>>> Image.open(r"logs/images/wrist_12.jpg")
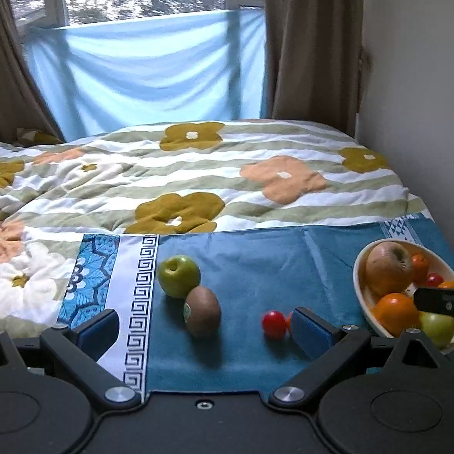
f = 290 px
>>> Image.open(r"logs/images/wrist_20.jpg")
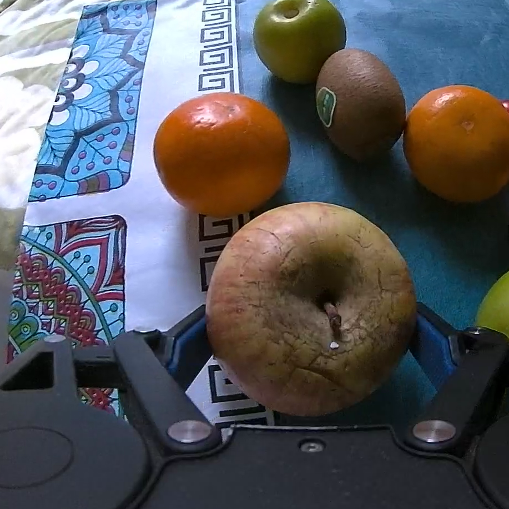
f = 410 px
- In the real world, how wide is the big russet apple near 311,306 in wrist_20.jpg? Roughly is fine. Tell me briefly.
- Close to 66 millimetres.
